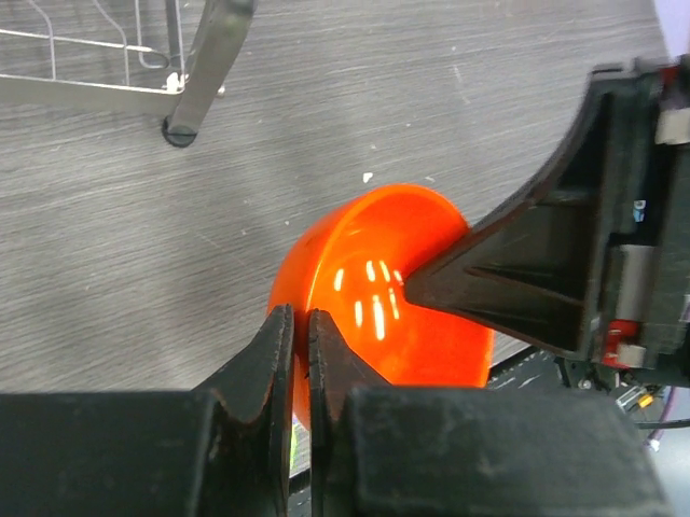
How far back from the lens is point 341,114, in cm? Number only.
38
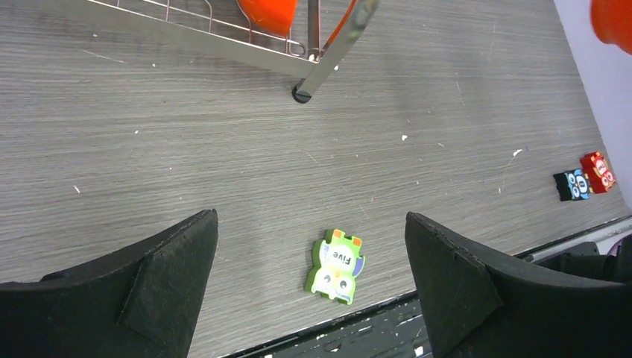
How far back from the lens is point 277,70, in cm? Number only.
32
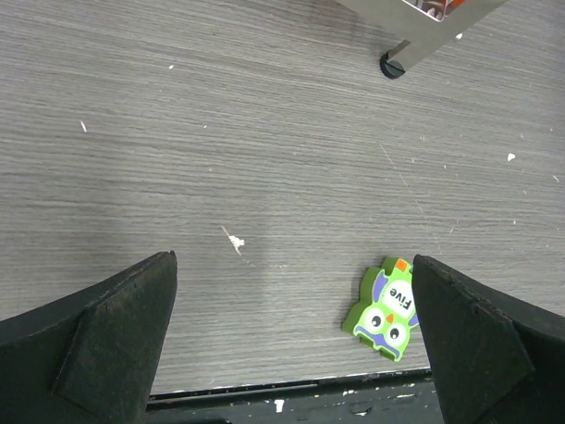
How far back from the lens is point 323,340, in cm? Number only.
30
